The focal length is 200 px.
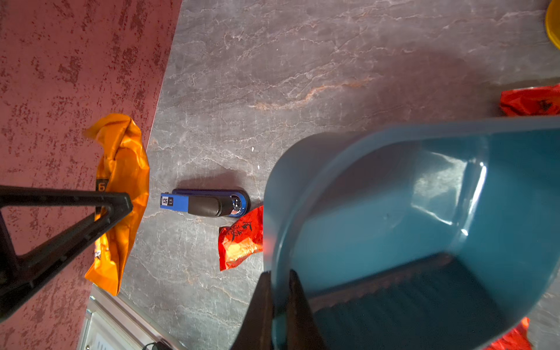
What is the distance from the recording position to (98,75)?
1.156 ft

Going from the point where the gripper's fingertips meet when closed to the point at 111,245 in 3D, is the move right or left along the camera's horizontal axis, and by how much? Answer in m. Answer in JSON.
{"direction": "left", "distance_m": 0.123}

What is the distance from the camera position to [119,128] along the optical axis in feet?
0.506

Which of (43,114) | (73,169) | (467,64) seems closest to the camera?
(467,64)

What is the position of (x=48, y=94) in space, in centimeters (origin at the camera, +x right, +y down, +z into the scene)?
(-35.3, -11.1, 30.4)

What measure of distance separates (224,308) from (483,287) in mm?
318

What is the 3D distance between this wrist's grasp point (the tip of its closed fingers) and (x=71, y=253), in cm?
13.1

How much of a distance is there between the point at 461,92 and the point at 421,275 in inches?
7.68

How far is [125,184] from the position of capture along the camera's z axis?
0.520 feet

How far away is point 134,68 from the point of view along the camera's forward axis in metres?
0.401

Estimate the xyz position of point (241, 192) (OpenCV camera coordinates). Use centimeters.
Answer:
(-5.5, 3.1, 31.2)

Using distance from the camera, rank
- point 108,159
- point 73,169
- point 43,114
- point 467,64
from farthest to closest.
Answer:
1. point 73,169
2. point 43,114
3. point 467,64
4. point 108,159

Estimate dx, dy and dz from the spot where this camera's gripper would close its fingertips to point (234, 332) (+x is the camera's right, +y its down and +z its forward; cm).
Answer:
(-6.5, 18.3, 21.1)

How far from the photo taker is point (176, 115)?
375mm

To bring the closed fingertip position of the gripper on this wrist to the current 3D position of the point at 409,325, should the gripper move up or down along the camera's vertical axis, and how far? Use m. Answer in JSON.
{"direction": "down", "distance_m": 0.051}

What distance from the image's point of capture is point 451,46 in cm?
22.7

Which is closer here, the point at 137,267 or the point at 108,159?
the point at 108,159

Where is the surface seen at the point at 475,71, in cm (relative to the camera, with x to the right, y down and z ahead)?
(22.2, -10.4, 21.8)

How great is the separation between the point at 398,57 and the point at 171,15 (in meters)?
0.479

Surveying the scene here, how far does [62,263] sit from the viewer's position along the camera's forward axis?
0.383 feet

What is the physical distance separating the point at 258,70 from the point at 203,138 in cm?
14.5

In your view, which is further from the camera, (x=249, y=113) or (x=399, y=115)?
(x=249, y=113)

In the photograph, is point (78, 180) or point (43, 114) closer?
point (43, 114)

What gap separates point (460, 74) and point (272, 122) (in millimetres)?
232

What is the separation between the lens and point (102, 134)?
15.5cm

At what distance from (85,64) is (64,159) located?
6.18 inches

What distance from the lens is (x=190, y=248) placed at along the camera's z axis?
34.6 cm
